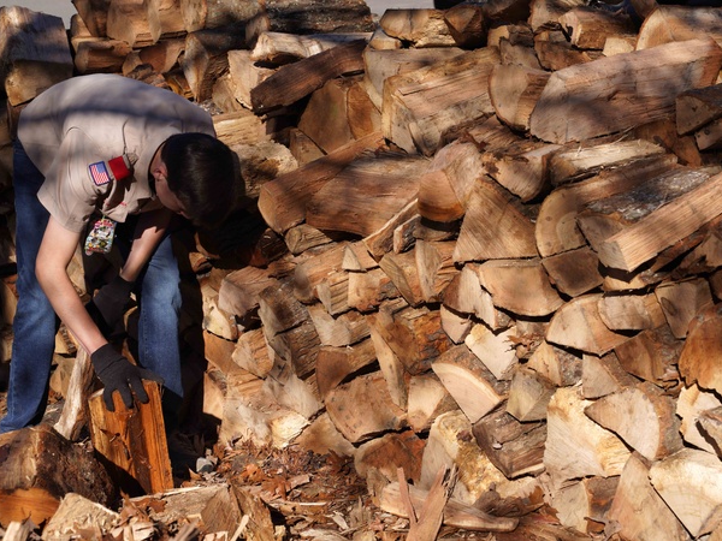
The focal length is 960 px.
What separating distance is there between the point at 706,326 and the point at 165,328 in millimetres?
2252

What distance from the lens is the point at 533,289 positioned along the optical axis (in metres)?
2.92

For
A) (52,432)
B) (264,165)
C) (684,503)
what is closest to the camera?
(684,503)

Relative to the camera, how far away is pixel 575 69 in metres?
3.07

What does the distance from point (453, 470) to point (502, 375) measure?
1.28 ft

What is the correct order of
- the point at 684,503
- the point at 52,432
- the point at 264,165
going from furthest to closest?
1. the point at 264,165
2. the point at 52,432
3. the point at 684,503

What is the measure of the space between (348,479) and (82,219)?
1447 millimetres

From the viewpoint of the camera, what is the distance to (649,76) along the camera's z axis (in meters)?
3.11

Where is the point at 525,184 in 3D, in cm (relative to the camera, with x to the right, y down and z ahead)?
(49, -26, 289)

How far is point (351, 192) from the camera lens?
3.46 meters

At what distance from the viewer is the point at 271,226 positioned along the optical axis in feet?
12.3

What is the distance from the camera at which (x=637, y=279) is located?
262 centimetres

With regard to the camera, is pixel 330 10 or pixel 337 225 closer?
pixel 337 225

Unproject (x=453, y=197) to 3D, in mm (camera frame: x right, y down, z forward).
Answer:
(293, -232, 3061)

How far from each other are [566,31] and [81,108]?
1.79 meters

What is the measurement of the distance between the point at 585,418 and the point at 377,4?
11.2m

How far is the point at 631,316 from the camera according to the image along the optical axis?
2701mm

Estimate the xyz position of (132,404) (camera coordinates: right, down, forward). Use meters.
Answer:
(-0.80, 0.47, 3.37)

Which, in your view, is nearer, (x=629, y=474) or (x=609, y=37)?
(x=629, y=474)

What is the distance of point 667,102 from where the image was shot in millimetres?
3070

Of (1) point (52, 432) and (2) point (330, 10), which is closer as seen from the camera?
(1) point (52, 432)

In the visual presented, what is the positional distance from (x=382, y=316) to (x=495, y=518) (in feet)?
2.69

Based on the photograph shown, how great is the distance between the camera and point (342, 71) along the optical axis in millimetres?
3904
